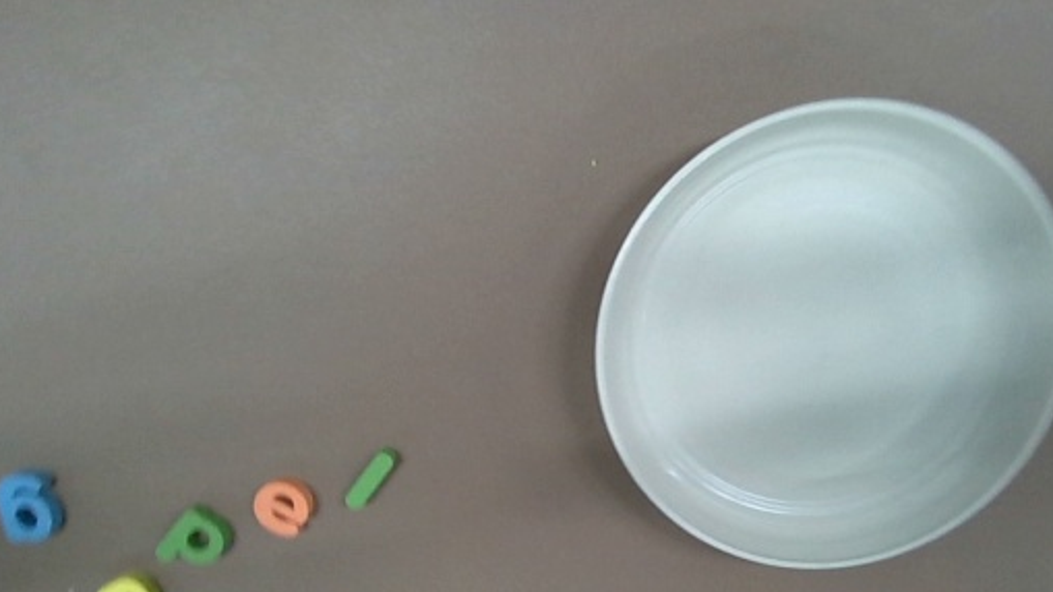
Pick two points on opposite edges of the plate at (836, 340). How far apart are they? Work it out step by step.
Physical size ≈ 20.1 cm
Edge pixels: (836, 100), (836, 566)
Size in the image = 566 - 100 = 466 px
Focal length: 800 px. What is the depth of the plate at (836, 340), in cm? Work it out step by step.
Distance from the camera = focal length × physical size / size in the image = 800 × 20.1 / 466 = 34.5 cm
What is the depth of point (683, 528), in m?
0.35
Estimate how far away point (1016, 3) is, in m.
0.32
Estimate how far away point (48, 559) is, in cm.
38.9
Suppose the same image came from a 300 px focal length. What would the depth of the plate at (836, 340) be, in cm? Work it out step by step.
Distance from the camera = focal length × physical size / size in the image = 300 × 20.1 / 466 = 12.9 cm
